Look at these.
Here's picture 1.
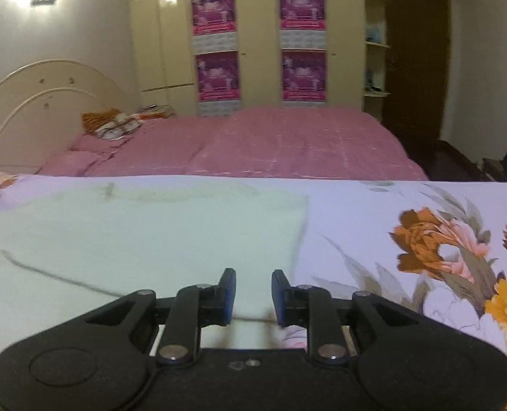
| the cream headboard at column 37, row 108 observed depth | 112 cm |
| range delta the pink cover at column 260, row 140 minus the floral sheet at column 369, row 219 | 99 cm |
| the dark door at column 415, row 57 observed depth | 231 cm |
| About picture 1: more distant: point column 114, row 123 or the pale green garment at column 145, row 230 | Point column 114, row 123 |
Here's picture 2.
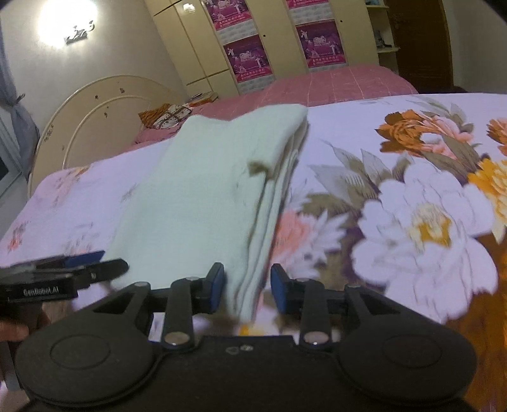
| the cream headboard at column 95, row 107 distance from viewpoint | 130 cm |
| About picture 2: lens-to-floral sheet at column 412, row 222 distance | 14 cm |
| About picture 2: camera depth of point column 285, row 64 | 202 cm |
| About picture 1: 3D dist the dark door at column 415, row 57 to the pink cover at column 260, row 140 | 252 cm |
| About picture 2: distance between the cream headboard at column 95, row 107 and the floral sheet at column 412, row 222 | 188 cm |
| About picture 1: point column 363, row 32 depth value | 187 cm |
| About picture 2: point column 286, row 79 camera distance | 161 cm |
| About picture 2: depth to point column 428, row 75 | 195 cm |
